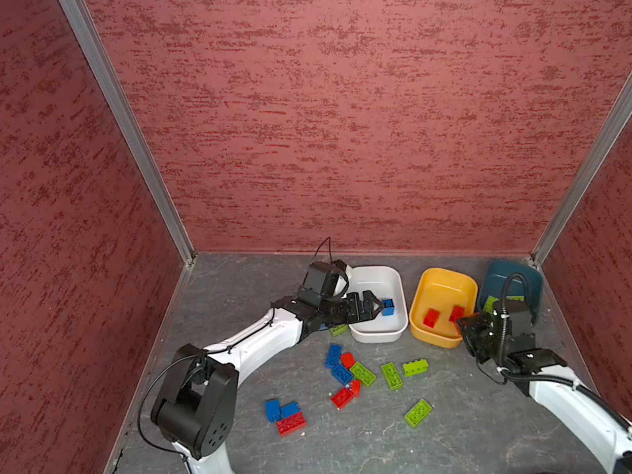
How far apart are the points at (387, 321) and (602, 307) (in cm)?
57.1
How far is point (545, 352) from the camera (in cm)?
63.4
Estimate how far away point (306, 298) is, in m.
0.716
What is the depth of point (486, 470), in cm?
81.9
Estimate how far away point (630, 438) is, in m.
0.456
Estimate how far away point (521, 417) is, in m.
0.898
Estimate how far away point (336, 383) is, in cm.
94.6
